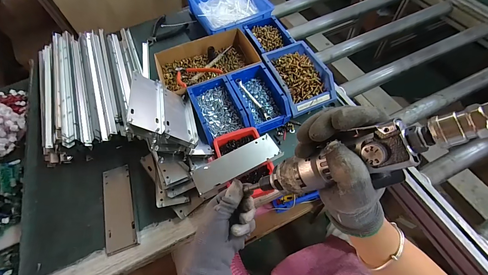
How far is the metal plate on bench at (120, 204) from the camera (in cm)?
49.5
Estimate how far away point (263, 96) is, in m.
0.553
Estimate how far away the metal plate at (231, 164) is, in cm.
47.7
